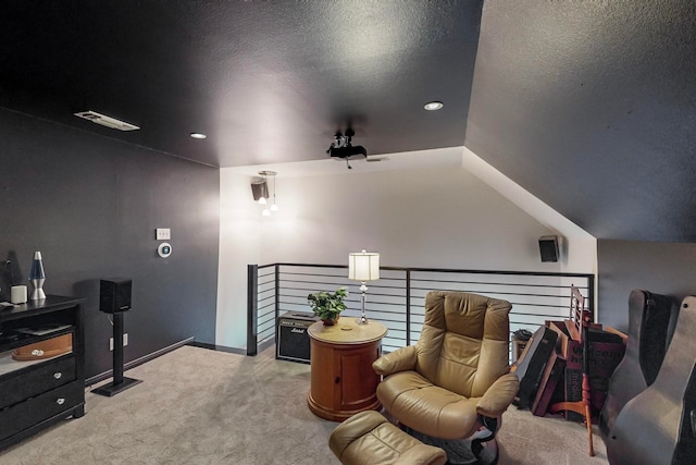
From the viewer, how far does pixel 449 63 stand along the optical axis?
1.69 m

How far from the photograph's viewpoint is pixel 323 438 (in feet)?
7.81

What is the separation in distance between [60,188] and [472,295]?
12.1 ft

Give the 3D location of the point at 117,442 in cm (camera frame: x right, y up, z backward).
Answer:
(-163, -149, -232)

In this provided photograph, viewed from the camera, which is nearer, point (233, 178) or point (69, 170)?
point (69, 170)

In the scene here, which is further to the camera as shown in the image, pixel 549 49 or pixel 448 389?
pixel 448 389

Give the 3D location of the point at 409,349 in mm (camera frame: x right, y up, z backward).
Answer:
(511, -968, -2719)

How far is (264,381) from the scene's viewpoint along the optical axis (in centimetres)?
325

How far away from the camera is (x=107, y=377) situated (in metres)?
3.29

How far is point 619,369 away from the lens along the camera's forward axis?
7.36 ft

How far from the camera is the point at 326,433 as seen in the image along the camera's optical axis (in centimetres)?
244

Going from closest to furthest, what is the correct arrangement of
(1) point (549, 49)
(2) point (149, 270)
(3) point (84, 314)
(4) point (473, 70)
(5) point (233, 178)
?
(1) point (549, 49)
(4) point (473, 70)
(3) point (84, 314)
(2) point (149, 270)
(5) point (233, 178)

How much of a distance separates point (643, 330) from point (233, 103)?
301cm

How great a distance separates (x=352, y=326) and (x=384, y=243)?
7.96ft

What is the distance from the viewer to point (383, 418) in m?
2.01

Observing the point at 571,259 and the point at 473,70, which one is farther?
the point at 571,259

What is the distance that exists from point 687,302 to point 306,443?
7.89 ft

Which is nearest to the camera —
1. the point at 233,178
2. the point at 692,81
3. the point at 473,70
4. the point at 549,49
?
the point at 692,81

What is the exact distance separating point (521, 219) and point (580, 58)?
389cm

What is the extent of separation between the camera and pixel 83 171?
3088 mm

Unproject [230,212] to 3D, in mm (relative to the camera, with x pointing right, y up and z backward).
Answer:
(-1796, 298, -4977)

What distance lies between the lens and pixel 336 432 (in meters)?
1.87

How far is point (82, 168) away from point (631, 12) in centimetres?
393
